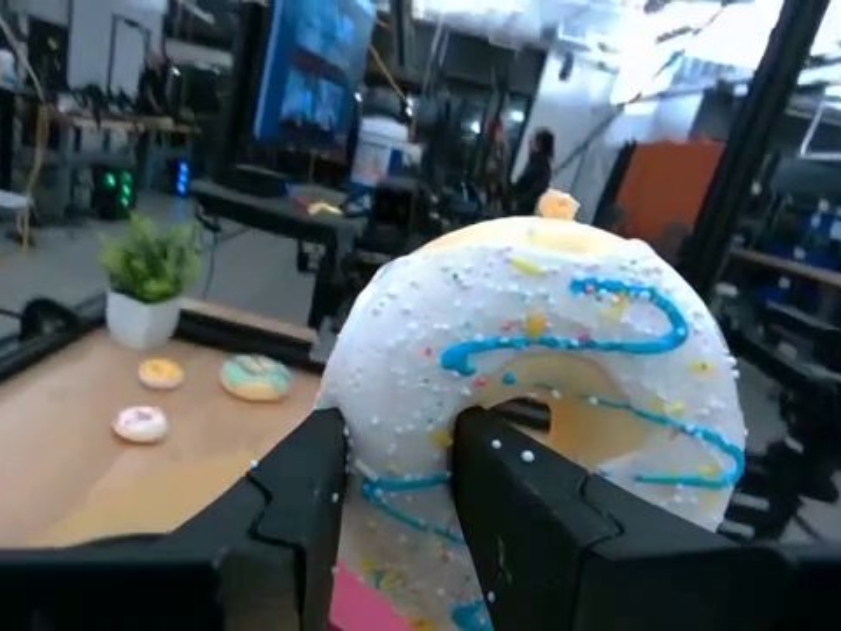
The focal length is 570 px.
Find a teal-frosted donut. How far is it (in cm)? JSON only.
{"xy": [254, 375], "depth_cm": 66.6}
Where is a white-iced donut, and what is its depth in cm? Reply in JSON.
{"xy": [142, 421], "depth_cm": 53.9}
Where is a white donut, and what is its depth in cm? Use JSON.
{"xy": [535, 307], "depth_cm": 9.5}
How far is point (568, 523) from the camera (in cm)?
6.2
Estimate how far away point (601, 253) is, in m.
0.098
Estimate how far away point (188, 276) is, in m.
0.699
